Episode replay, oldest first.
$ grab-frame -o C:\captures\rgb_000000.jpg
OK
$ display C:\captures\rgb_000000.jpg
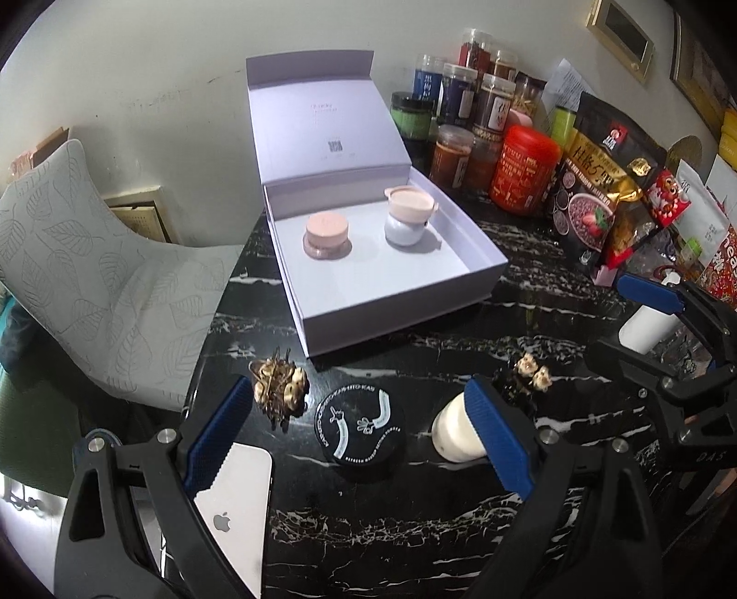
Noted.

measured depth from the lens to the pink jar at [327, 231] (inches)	12.6
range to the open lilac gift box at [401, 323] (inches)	11.0
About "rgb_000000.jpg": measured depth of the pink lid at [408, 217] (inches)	12.8
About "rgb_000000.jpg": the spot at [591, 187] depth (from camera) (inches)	12.5
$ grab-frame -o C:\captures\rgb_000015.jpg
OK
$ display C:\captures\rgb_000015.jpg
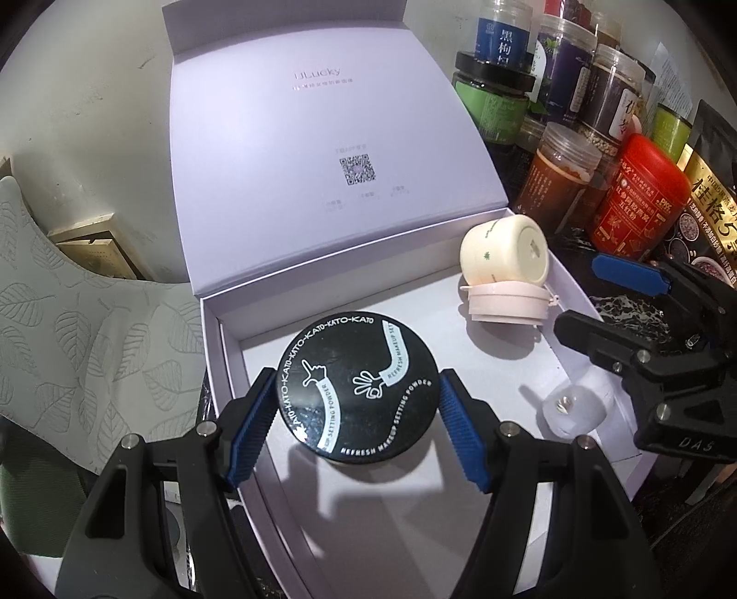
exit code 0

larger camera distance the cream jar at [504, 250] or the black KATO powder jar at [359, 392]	cream jar
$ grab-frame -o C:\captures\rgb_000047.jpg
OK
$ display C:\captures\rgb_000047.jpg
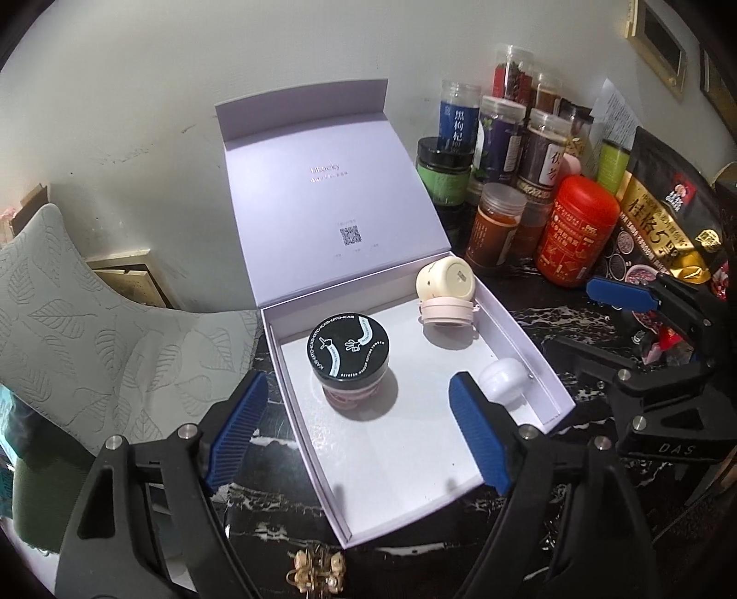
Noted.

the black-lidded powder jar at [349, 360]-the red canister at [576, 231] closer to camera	black-lidded powder jar
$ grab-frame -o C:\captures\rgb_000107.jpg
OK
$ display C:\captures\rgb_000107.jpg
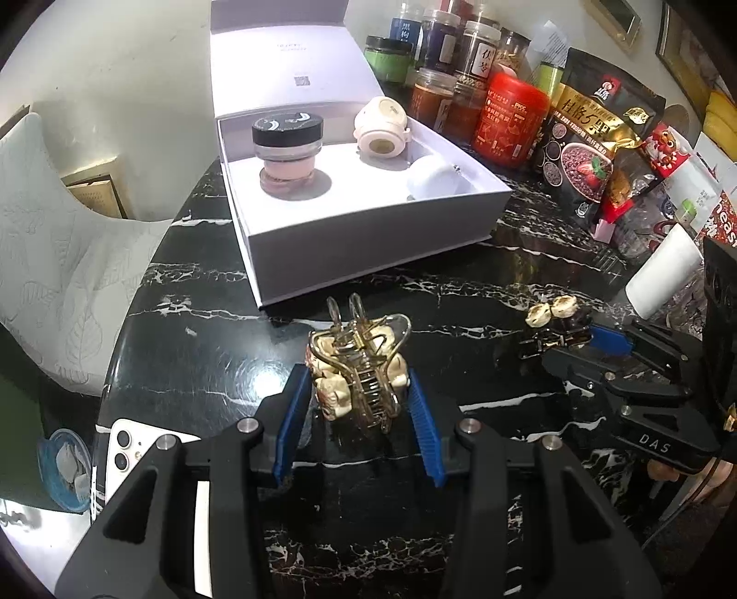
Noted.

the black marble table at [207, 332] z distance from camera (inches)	6.5
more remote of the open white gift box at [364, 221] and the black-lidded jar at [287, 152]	black-lidded jar
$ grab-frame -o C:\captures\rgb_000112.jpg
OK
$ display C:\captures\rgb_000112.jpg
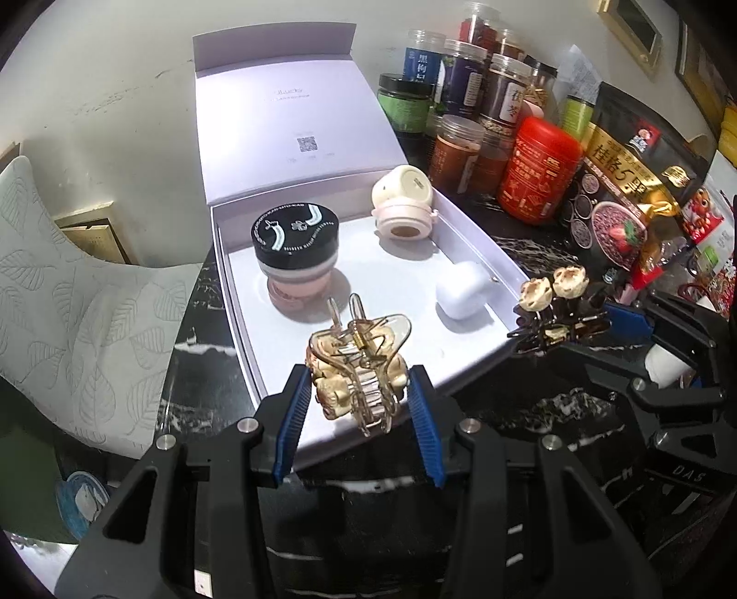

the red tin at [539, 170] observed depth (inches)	12.1
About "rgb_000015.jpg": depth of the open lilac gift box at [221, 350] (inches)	5.7
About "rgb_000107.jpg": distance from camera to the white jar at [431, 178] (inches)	9.2
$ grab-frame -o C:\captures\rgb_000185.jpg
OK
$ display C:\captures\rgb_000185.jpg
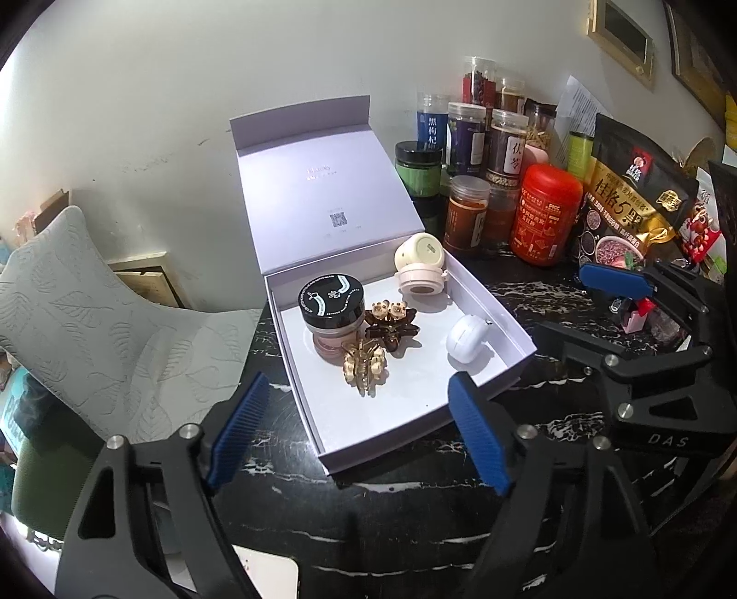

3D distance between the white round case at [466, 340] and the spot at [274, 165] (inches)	13.8
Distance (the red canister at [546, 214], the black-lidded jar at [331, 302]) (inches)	13.4
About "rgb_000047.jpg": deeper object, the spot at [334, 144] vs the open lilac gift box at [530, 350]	spot at [334, 144]
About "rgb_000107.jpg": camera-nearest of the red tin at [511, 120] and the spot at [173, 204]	red tin at [511, 120]
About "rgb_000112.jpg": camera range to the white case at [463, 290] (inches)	8.4
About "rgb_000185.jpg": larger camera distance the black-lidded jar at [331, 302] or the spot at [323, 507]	black-lidded jar at [331, 302]
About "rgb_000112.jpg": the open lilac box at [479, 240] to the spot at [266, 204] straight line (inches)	8.3
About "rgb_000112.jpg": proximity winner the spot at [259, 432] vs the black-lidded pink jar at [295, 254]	spot at [259, 432]
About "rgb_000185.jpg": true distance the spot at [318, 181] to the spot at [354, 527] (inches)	16.2
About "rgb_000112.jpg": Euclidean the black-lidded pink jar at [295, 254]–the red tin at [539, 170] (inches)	13.6
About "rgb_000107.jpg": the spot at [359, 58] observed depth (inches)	12.4
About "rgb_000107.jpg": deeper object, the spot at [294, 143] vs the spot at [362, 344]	spot at [294, 143]
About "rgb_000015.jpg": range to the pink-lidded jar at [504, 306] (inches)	6.0
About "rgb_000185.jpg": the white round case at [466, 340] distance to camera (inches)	10.4
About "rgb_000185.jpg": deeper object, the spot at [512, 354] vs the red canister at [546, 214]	red canister at [546, 214]
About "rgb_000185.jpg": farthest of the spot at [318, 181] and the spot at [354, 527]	spot at [318, 181]
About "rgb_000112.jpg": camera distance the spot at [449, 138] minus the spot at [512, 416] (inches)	4.4
